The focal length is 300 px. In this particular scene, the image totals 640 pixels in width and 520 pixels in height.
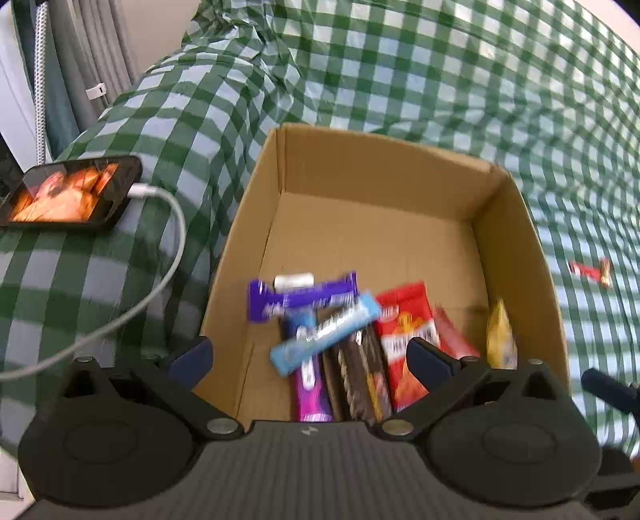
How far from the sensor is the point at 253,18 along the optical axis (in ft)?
1.251

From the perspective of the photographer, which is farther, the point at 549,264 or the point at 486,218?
the point at 549,264

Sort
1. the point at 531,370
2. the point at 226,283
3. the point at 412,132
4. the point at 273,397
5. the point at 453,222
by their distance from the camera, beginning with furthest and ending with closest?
the point at 412,132 > the point at 453,222 > the point at 273,397 > the point at 226,283 > the point at 531,370

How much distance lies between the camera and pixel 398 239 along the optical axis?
1.121ft

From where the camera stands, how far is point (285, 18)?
0.383m

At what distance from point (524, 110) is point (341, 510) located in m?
0.629

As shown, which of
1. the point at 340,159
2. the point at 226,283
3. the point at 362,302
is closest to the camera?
the point at 226,283

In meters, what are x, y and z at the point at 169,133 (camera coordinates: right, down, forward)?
(-0.143, -0.135, 0.252)

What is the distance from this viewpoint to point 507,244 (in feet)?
0.916

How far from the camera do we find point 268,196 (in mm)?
306

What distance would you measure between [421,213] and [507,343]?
0.201 m

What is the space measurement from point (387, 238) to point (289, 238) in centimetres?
11.4

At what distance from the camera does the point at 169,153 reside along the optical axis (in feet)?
0.806

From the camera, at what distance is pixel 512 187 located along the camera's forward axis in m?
0.272

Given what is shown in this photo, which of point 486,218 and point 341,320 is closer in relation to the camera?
point 341,320

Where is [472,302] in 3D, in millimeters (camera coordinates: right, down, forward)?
(182, 40, 300)

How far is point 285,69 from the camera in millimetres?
421

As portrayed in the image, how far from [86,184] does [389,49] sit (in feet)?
1.641

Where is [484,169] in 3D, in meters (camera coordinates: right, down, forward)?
(0.197, -0.112, 0.284)

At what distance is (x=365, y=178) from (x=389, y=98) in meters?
0.249

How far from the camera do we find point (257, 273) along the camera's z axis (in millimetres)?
297

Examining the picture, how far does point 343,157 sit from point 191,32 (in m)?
0.517

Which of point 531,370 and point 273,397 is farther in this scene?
point 273,397
